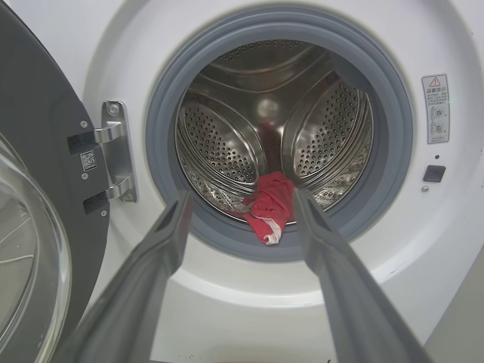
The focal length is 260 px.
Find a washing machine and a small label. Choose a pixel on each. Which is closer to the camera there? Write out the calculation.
Washing machine: at (110, 103), depth: about 32.3 cm
Small label: at (436, 88), depth: about 28.9 cm
Depths: 28.9 < 32.3
Closer to the camera: small label
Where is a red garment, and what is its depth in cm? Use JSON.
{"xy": [268, 216], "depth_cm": 48.2}
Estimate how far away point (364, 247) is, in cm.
39.1
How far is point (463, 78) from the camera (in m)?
0.277
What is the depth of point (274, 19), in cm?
27.3
